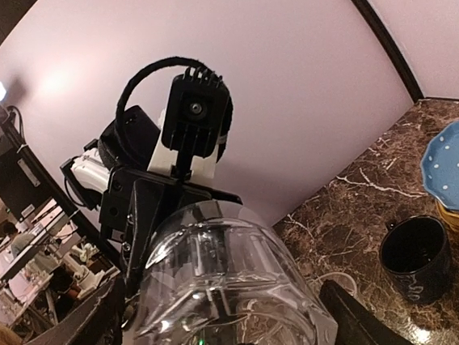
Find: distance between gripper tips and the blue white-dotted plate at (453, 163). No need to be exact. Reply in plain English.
Distance from the fingertips to the blue white-dotted plate at (453, 163): 413 mm.
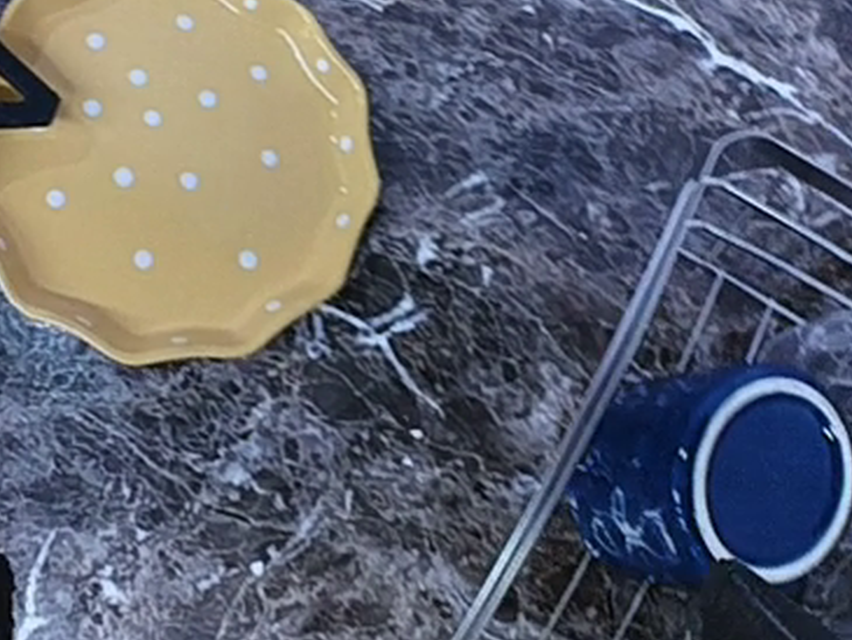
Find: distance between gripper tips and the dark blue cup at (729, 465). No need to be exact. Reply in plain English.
Distance from the fingertips to the dark blue cup at (729, 465): 185 mm.
